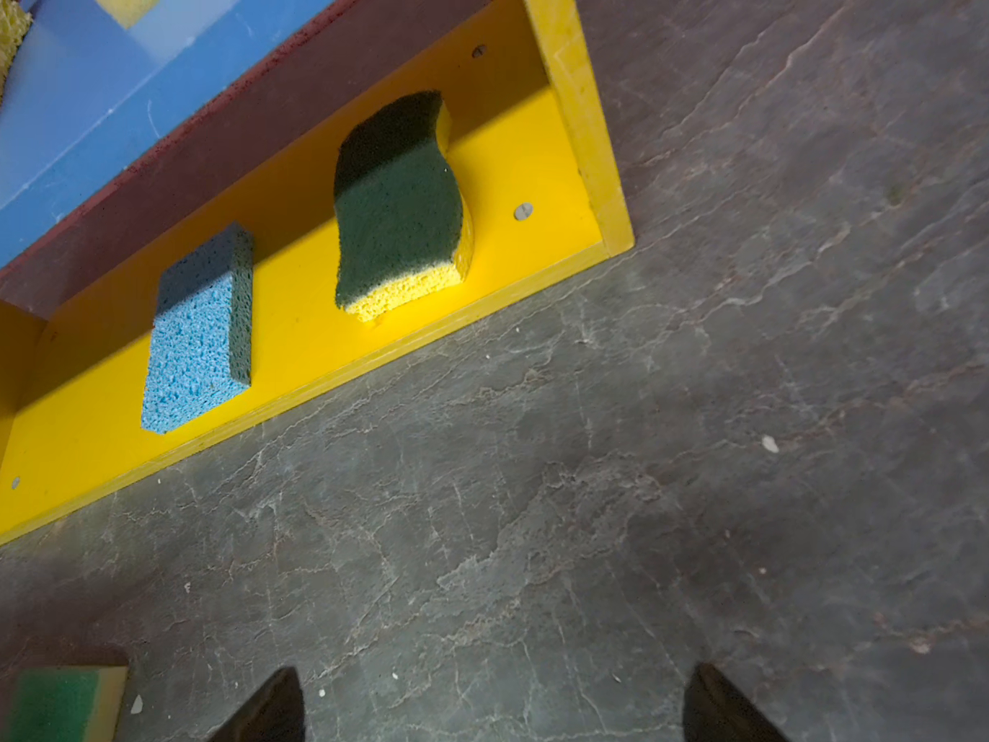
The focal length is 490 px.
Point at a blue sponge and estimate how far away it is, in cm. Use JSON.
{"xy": [199, 350], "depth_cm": 29.3}
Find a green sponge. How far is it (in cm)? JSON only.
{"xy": [401, 208], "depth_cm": 23.4}
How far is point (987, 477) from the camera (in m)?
0.140
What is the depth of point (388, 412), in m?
0.247
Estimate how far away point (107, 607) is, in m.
0.295
